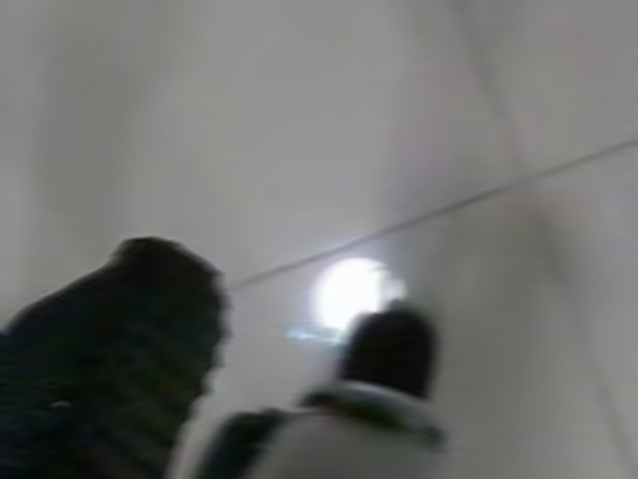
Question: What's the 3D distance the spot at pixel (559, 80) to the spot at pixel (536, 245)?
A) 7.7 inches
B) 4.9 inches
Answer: B

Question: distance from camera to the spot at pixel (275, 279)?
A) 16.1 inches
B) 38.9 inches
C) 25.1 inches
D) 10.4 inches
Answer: C

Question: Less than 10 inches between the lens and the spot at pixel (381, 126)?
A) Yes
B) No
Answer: B

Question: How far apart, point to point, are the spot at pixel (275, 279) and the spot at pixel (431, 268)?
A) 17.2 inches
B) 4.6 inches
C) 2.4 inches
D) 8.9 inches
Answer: B

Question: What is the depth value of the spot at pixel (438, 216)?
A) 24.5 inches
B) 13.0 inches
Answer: A

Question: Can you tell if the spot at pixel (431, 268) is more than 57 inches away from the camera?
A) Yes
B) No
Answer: B

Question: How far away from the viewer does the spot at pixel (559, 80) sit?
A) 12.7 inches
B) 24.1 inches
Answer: B

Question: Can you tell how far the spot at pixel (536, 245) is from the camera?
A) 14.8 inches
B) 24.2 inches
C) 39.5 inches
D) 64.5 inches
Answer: B

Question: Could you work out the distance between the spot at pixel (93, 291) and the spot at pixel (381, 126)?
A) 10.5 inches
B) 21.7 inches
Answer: B

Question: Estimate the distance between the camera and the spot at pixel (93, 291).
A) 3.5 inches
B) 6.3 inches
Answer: A

